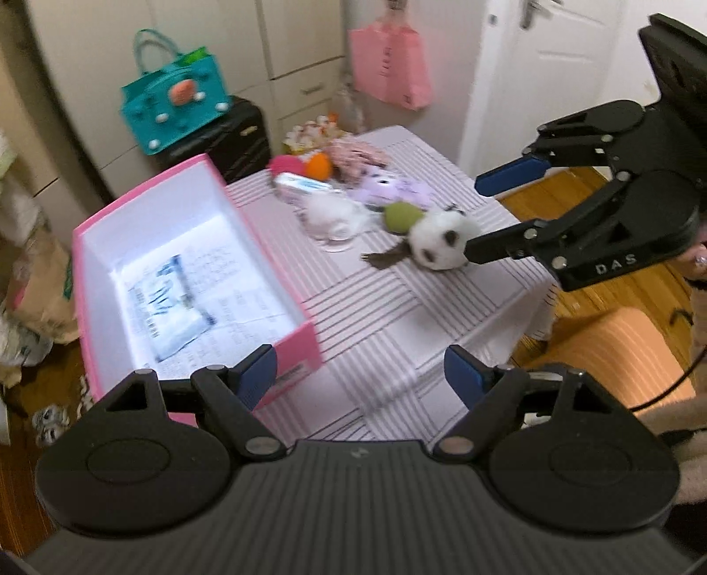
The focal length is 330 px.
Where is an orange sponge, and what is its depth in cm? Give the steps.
Pixel: (320, 168)
Opposite edges: (306, 162), (333, 169)
Apparent size = sqrt((333 - 306)**2 + (169 - 162)**2) = 28 px
Physical size ~ 4.0 cm
Depth = focal length * physical size / apparent size = 330 * 4.0 / 28 = 47.1 cm
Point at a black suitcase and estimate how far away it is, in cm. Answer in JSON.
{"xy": [234, 140], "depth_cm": 87.5}
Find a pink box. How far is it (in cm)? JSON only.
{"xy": [182, 212], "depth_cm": 39.6}
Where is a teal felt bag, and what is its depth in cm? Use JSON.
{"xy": [177, 98], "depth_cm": 66.9}
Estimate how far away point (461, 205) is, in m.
0.451
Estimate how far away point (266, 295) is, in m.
0.366
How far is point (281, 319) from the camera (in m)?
0.348
